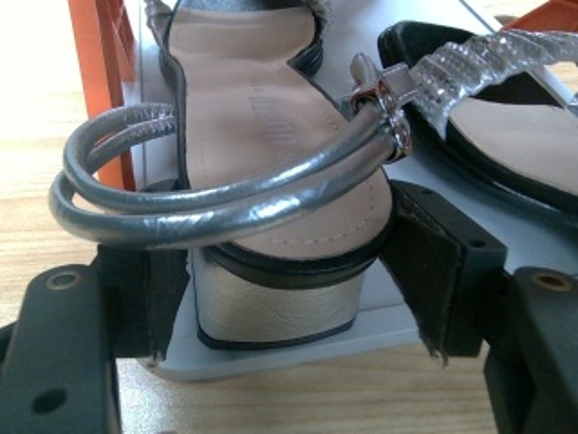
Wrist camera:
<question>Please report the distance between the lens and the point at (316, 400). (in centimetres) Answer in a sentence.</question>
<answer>Along the camera's viewing axis, the point at (316, 400) is 12.5 centimetres out.</answer>
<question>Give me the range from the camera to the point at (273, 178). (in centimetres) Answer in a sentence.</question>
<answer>Seen from the camera, the point at (273, 178) lies at a depth of 7.5 centimetres.</answer>
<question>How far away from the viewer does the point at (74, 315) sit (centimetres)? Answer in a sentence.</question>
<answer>Along the camera's viewing axis, the point at (74, 315) is 6.1 centimetres out.</answer>
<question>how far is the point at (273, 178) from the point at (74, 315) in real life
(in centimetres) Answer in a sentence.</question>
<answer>In the real scene, the point at (74, 315) and the point at (273, 178) are separated by 4.2 centimetres, point to point.</answer>
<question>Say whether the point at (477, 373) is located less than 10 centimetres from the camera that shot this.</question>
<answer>no</answer>
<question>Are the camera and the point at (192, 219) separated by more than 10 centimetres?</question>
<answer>no</answer>
